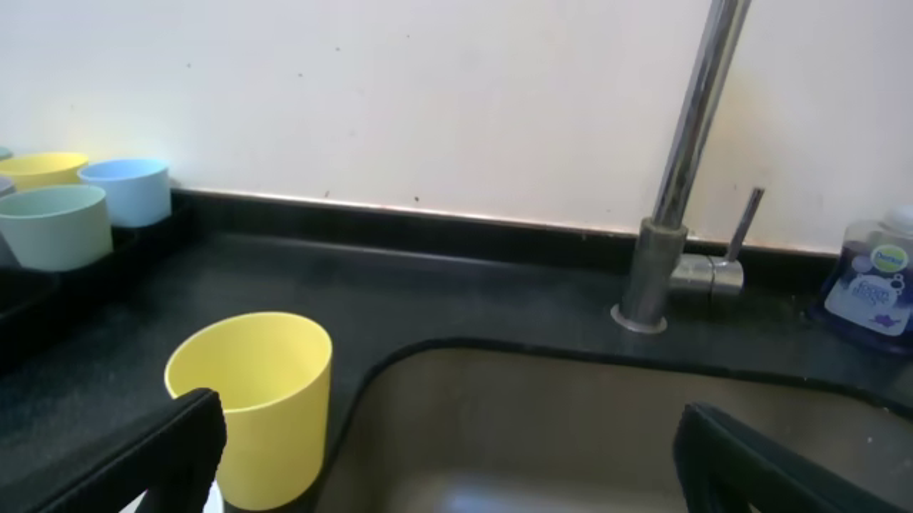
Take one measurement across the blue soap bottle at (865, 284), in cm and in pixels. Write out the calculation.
Physical size ≈ 10.9 cm
Edges: (865, 221), (865, 342)
Apparent size = 342 - 221 = 121 px
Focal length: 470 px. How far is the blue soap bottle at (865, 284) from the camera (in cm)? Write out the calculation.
Distance = focal length * physical size / apparent size = 470 * 10.9 / 121 = 42.3 cm
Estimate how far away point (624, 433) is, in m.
0.319
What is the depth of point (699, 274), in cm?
39.5
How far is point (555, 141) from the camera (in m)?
0.472
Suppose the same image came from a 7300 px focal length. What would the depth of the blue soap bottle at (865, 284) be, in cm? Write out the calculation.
Distance = focal length * physical size / apparent size = 7300 * 10.9 / 121 = 657.6 cm
